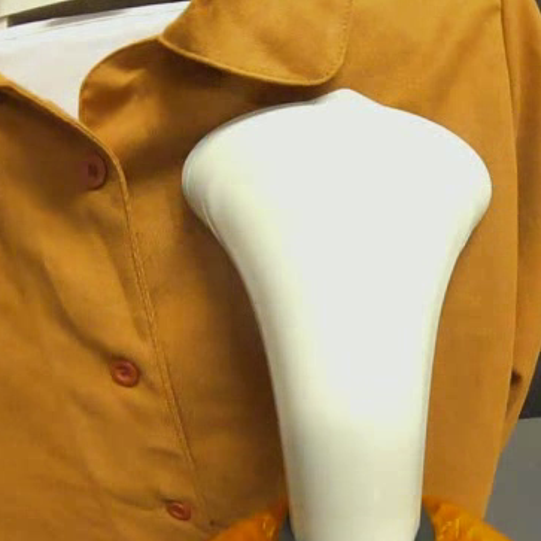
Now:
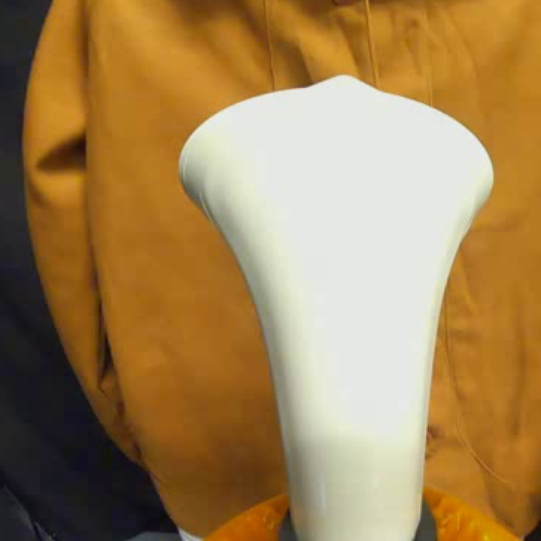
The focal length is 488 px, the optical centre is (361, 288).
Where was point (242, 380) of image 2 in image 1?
out of view
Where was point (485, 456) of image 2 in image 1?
out of view
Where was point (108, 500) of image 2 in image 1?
out of view
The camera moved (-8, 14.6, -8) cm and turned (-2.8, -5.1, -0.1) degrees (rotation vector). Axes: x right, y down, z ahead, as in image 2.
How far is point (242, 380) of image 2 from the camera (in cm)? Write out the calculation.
Match in image 1: out of view, so can't triangulate
Estimated depth: about 32.9 cm
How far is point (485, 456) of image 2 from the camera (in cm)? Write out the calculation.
Match in image 1: out of view, so can't triangulate
Estimated depth: about 35.0 cm
